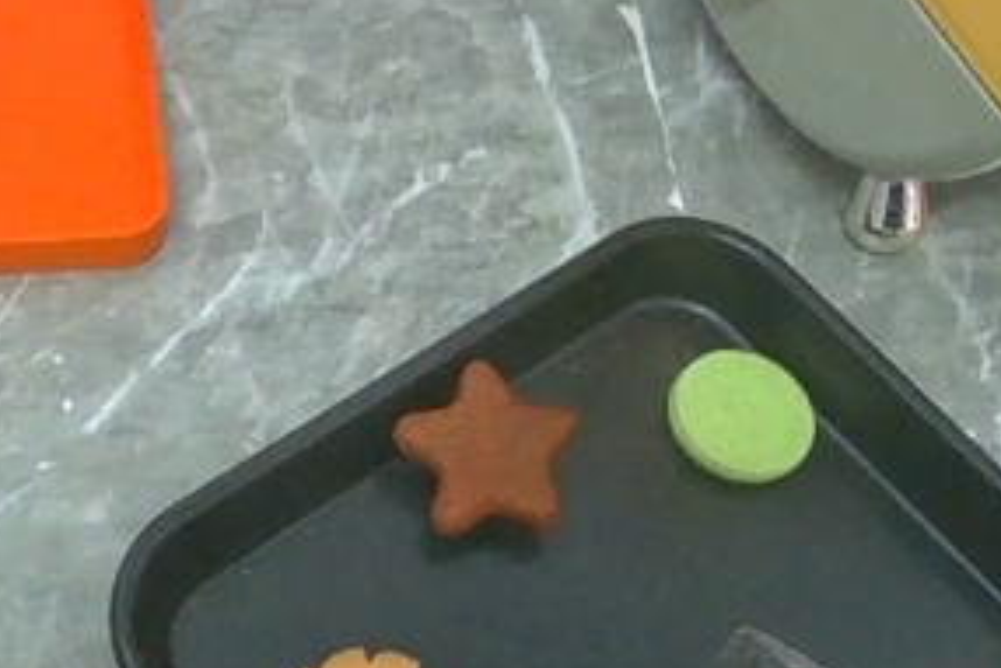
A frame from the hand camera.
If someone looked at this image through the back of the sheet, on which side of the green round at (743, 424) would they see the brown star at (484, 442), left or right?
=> Right
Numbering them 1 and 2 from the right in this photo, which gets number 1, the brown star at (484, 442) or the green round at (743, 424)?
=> The green round
